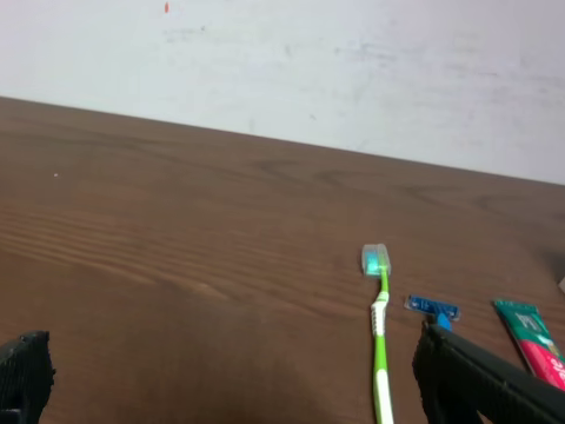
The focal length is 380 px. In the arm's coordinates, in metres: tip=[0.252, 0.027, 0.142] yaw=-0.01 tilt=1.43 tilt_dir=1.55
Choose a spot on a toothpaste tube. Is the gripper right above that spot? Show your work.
Toothpaste tube: pixel (520, 316)
Spot straight below the gripper: below the picture
Offset right in the picture ≈ 0.264 m
Offset up in the picture ≈ 0.156 m
Picture right, in the arm's axes = (cos(yaw), sin(yaw)) = (cos(-0.01), sin(-0.01)) = (1.000, -0.010)
Picture up, in the arm's axes = (-sin(yaw), cos(yaw)) = (0.010, 1.000)
Move = offset right × picture right + offset up × picture up = 0.264 × (1.000, -0.010) + 0.156 × (0.010, 1.000) = (0.266, 0.153) m
Goal = tip + move = (0.252, 0.027) + (0.266, 0.153) = (0.518, 0.180) m
Distance to move = √(0.266² + 0.153²) = 0.307 m
Lined up (within 0.02 m)? 0.307 ≥ 0.02, so no
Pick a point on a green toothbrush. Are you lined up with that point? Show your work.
Green toothbrush: pixel (377, 264)
Spot straight below the gripper: below the picture
Offset right in the picture ≈ 0.158 m
Offset up in the picture ≈ 0.210 m
Picture right, in the arm's axes = (cos(yaw), sin(yaw)) = (cos(-0.01), sin(-0.01)) = (1.000, -0.010)
Picture up, in the arm's axes = (-sin(yaw), cos(yaw)) = (0.010, 1.000)
Move = offset right × picture right + offset up × picture up = 0.158 × (1.000, -0.010) + 0.210 × (0.010, 1.000) = (0.160, 0.208) m
Goal = tip + move = (0.252, 0.027) + (0.160, 0.208) = (0.412, 0.235) m
Distance to move = √(0.160² + 0.208²) = 0.262 m
Lined up (within 0.02 m)? 0.262 ≥ 0.02, so no
